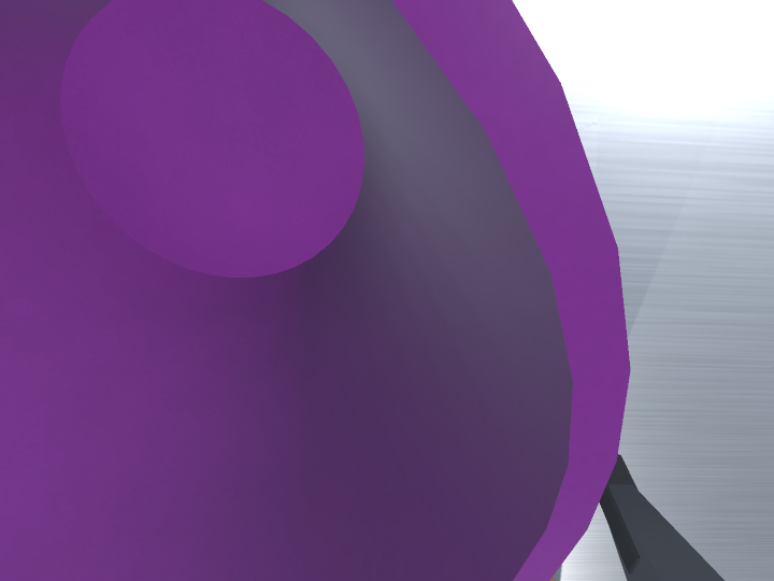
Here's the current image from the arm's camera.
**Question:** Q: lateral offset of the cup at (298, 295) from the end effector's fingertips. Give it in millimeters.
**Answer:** Probably 26 millimeters to the left.

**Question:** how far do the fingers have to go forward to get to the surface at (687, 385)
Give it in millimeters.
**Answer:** Something like 9 millimeters.

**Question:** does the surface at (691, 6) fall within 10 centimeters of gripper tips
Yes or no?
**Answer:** No.

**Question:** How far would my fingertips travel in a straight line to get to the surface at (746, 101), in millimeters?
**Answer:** The gap is 120 millimeters.

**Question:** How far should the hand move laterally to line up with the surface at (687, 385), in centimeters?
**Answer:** 8.1 centimeters to the right, approximately.

